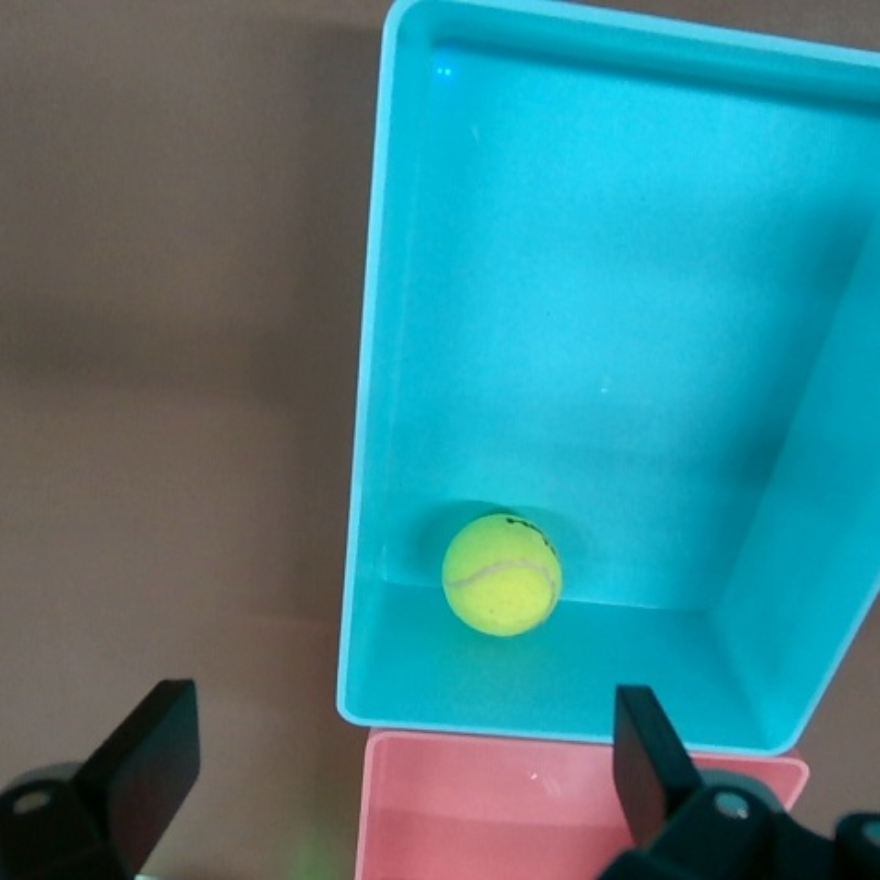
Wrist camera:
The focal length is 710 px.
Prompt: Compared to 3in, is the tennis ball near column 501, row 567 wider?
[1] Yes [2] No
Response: 2

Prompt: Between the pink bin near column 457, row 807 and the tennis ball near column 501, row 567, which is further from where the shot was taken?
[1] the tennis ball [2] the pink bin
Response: 2

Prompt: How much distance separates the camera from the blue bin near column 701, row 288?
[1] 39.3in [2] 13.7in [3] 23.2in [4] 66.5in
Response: 2

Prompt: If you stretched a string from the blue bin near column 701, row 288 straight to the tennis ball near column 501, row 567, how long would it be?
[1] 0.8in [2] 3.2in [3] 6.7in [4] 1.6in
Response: 3

